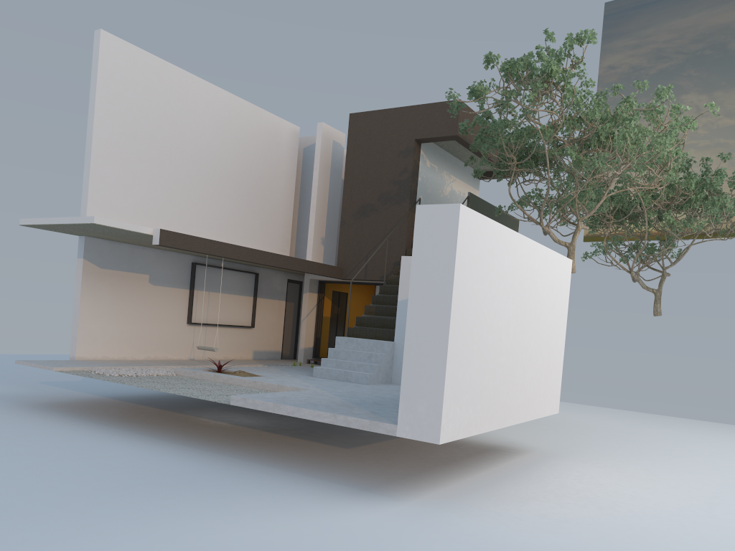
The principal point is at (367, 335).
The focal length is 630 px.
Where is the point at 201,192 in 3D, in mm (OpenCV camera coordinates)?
(-3473, -2985, 13247)

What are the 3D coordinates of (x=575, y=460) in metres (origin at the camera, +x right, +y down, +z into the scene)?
(3.09, 1.86, 9.43)

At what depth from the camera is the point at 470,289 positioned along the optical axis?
21.4ft

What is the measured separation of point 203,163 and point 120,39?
2.72 m

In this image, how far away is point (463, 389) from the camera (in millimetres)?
6577

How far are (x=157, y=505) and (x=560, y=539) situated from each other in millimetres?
3579

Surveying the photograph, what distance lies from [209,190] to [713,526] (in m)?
11.0

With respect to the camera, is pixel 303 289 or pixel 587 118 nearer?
pixel 587 118

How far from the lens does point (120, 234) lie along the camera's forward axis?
10.3 m

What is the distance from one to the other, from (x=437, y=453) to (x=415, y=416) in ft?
9.43

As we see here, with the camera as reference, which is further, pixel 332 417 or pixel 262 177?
pixel 262 177

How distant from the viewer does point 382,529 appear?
17.9 ft

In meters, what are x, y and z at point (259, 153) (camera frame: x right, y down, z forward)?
(-2.49, -4.19, 14.62)

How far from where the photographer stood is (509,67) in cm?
920

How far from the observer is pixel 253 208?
14581mm

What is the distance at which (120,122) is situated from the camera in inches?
453

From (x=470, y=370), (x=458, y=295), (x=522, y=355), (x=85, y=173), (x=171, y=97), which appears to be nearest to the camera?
(x=458, y=295)

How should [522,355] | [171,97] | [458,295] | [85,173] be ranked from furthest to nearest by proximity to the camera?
[171,97] > [85,173] > [522,355] > [458,295]

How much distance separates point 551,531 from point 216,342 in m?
9.71

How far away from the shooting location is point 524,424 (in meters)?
12.9

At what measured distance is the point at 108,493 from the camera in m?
5.82

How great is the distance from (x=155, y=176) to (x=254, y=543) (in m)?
9.31

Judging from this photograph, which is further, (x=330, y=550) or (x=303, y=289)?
(x=303, y=289)
